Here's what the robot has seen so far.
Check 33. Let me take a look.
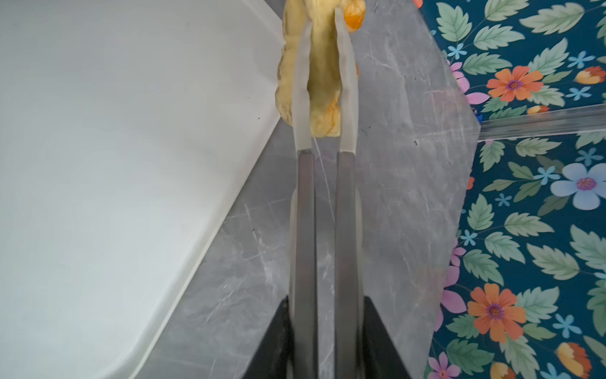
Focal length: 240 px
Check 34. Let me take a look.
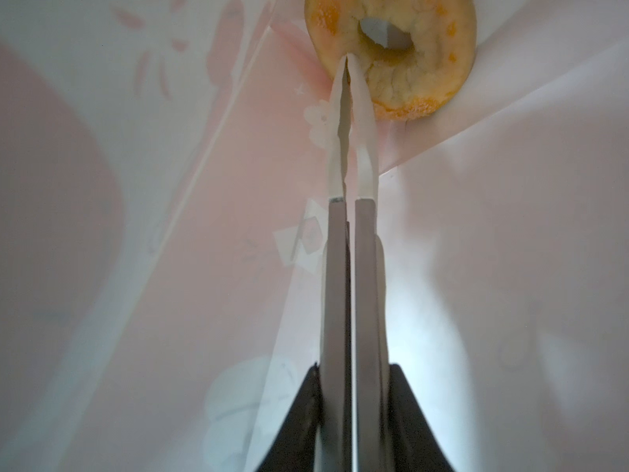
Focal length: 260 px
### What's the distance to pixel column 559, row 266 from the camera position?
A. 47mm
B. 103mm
B. 103mm

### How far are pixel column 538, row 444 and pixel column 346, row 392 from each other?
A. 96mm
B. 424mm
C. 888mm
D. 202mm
A. 96mm

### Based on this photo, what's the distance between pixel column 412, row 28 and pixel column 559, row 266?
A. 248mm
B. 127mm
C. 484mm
B. 127mm

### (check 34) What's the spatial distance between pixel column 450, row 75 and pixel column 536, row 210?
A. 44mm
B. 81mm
B. 81mm

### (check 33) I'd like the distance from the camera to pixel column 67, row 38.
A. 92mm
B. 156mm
B. 156mm

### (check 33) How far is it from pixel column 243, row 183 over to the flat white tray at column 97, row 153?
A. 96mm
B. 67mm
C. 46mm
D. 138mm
A. 96mm

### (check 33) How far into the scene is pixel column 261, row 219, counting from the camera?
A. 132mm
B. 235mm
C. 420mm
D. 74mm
B. 235mm

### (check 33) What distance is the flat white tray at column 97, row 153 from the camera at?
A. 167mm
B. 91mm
A. 167mm

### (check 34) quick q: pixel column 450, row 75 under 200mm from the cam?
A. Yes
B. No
A. Yes

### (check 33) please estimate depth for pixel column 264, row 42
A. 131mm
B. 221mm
B. 221mm

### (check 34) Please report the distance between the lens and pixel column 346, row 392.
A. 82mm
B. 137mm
A. 82mm

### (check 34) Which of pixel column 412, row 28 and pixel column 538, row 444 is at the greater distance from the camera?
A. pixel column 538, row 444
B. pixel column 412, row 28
B. pixel column 412, row 28

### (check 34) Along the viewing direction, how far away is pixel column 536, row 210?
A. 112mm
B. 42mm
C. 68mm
A. 112mm

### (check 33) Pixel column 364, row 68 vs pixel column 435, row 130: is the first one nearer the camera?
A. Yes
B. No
A. Yes

